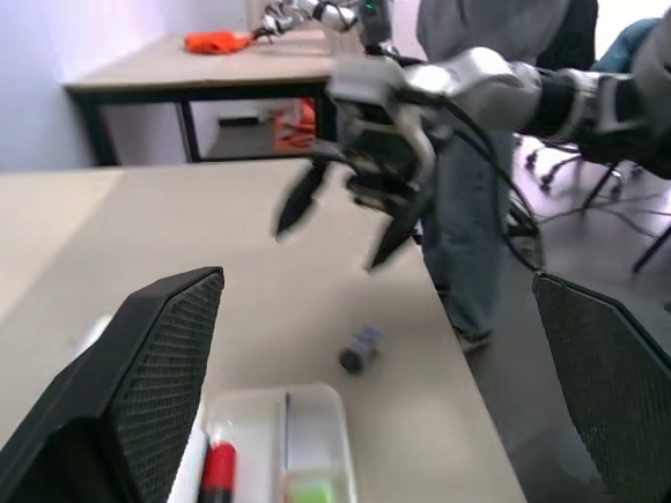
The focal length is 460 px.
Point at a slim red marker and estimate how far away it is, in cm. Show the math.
Location: (219, 468)
Opposite edges: (200, 485), (234, 490)
Apparent size = sqrt((234 - 200)**2 + (490 - 485)**2) = 34 px
Real size ~ 1.8 cm
Depth = focal length * real size / apparent size = 460 * 1.8 / 34 = 24.4 cm
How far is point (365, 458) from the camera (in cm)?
28.3
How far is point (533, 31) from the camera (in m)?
0.886
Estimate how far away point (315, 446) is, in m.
0.287
